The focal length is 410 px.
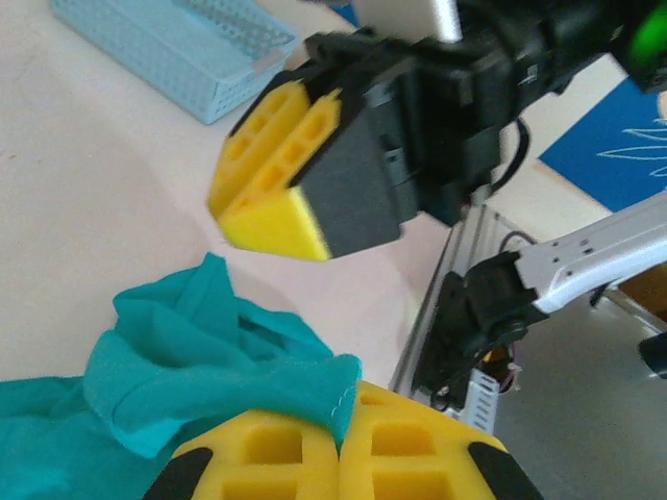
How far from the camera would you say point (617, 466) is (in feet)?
1.782

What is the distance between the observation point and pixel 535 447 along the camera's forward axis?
0.505 metres

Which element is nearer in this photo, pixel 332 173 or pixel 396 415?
pixel 396 415

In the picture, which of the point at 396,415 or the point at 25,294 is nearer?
the point at 396,415

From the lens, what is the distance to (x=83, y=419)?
303 millimetres

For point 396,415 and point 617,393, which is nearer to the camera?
point 396,415

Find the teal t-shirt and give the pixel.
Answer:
(177,365)

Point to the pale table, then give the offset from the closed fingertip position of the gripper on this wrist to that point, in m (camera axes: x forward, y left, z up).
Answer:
(83, 208), offset (0.337, 0.266, 0.078)

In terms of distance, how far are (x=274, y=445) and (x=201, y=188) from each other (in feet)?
1.559

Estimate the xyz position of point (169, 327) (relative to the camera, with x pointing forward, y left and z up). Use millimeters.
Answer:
(344, 139, -66)

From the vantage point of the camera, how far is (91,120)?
495 millimetres

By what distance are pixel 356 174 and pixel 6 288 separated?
37.5 cm

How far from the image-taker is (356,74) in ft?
0.474

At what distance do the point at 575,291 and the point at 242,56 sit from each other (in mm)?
609

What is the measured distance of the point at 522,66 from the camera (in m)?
0.160

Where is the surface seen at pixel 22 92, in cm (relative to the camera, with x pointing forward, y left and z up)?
(47.6, 36.6, 18.5)

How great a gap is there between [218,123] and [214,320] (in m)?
0.316

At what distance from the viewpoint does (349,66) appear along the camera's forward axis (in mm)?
150

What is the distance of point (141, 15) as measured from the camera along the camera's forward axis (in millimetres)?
636
